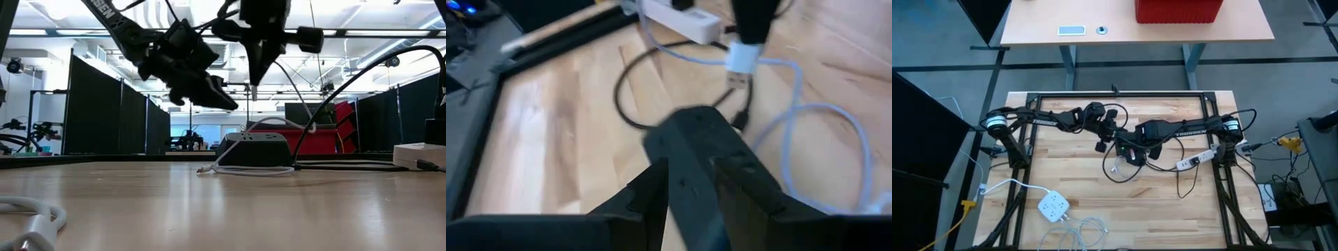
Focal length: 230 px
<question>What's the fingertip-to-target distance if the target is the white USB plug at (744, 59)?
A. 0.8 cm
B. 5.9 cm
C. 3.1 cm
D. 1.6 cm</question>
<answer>B.</answer>
